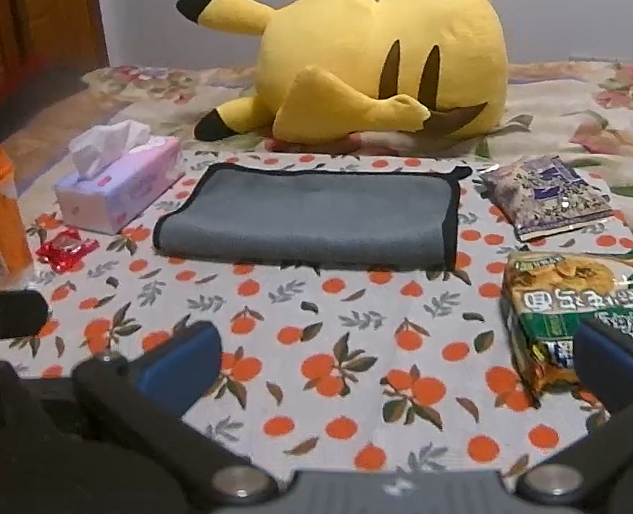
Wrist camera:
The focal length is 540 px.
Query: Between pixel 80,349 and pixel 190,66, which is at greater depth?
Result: Pixel 190,66.
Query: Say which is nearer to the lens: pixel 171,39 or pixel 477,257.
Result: Pixel 477,257.
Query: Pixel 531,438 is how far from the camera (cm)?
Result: 31.4 cm.
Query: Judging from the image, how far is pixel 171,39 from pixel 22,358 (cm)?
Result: 182.8 cm.
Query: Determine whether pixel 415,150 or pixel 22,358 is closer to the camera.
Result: Pixel 22,358.
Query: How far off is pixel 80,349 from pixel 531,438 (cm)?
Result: 36.4 cm.
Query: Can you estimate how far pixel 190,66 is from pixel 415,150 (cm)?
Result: 151.1 cm.
